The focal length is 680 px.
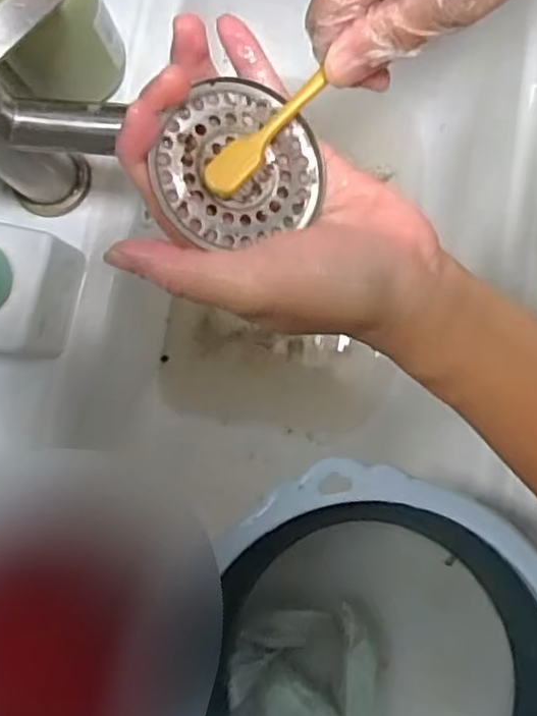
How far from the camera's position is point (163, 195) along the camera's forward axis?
0.236 meters

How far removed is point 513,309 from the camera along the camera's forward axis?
270 mm

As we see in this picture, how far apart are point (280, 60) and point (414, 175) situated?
160 mm

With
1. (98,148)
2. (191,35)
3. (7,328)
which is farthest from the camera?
(7,328)

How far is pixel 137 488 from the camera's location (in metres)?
0.527

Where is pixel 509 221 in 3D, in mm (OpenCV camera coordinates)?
(182, -103, 486)

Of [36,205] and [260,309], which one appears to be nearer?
[260,309]

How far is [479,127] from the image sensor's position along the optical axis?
1.727 feet

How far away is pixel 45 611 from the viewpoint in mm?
454

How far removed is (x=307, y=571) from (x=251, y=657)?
0.056 meters

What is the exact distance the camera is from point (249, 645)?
438mm

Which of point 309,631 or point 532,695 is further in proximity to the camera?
point 532,695

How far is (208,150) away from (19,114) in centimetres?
18.2

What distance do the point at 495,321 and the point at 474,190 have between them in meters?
0.324

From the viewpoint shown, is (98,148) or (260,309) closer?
(260,309)

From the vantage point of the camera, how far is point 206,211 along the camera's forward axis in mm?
241

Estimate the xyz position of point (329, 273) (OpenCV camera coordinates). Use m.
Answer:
(0.021, -0.030, 0.230)

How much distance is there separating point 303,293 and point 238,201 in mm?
47

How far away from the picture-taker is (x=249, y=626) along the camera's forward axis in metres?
0.442

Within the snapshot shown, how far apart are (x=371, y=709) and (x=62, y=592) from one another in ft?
0.659

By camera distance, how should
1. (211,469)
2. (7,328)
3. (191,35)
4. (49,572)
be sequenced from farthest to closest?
(211,469)
(49,572)
(7,328)
(191,35)

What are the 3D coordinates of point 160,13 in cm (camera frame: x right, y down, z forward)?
(-8.9, -28.2, 52.8)

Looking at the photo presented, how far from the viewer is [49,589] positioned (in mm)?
462
